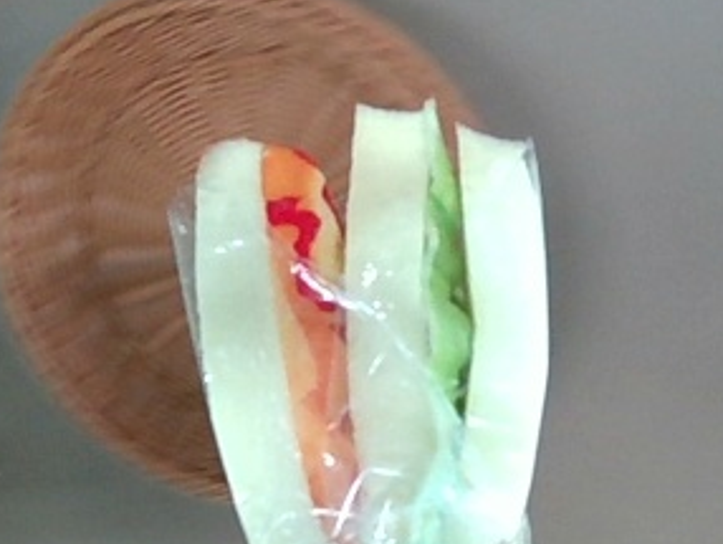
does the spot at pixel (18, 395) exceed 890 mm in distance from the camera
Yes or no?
No
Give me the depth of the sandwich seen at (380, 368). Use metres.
Around 0.143 m.
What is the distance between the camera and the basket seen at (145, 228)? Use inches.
About 23.4 in.
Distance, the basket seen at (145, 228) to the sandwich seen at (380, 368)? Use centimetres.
I get 47.2 cm.
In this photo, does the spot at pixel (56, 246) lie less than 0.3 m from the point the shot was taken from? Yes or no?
No
